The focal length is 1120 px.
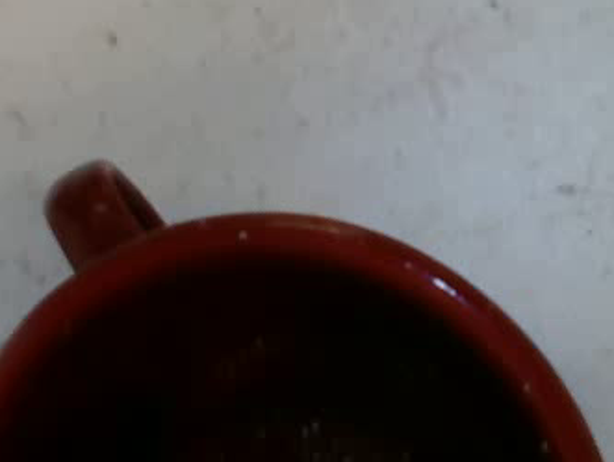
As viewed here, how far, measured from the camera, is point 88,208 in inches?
8.15

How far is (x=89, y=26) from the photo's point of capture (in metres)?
0.27

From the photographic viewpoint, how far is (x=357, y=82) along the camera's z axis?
262 mm

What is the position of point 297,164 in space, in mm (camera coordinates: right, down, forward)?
(-2, -16, 260)

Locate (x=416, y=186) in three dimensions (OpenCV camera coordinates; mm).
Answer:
(25, -10, 256)

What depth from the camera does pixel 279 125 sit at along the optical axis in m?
0.26

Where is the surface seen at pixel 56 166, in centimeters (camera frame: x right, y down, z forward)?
(-6.1, -1.6, 26.8)

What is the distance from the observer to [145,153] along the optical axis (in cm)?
26.6

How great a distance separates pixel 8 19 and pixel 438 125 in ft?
0.36

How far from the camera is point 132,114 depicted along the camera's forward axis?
0.880 feet

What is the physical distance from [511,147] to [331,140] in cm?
4.0

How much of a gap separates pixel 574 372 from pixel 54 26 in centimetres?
14.7

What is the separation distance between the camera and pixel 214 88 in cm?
26.7

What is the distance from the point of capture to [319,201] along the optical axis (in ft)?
0.85

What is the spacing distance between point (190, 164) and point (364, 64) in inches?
1.85

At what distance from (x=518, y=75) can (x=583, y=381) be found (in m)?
0.07

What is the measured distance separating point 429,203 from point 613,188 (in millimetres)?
39

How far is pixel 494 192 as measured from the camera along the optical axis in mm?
253
